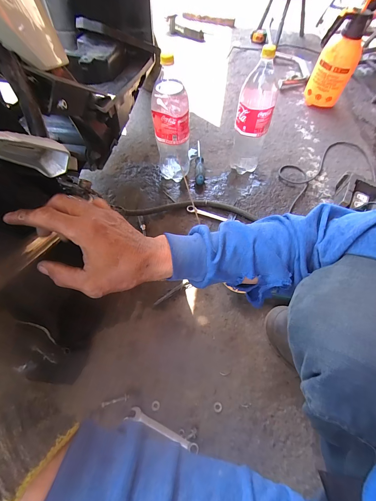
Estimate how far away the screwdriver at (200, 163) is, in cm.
84.1
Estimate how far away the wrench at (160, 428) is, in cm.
47.7
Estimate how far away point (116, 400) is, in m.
0.496
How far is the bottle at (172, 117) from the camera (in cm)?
68.4
